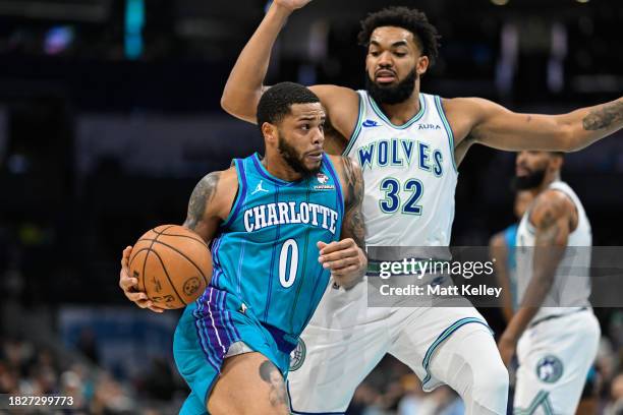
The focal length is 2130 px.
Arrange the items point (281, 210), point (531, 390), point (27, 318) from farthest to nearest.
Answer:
point (27, 318) → point (531, 390) → point (281, 210)

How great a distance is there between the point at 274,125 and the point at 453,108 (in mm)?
2063

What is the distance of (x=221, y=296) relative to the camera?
11680 mm

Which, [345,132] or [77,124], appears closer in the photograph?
[345,132]

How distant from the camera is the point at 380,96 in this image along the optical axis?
13.5 meters

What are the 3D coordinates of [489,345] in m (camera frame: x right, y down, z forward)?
(1.03, 0.80, 12.34)

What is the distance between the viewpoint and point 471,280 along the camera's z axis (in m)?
14.1

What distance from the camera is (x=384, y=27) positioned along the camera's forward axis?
44.8 ft

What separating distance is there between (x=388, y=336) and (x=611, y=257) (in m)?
2.27

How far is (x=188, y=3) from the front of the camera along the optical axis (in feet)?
153

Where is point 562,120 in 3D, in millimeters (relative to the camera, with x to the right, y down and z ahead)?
(1598, -554, 13547)

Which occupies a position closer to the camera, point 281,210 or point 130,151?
point 281,210

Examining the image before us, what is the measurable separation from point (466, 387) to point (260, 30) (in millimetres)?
2540

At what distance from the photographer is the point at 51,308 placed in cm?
3919

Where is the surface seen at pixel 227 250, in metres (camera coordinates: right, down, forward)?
(-0.47, 0.24, 11.82)

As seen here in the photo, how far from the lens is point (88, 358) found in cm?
3600

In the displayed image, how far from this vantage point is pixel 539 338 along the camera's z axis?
629 inches

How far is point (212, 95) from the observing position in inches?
1593

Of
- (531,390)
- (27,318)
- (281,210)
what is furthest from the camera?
(27,318)

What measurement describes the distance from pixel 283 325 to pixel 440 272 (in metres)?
1.62

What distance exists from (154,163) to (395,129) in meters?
27.6

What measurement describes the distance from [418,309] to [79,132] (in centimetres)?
2809
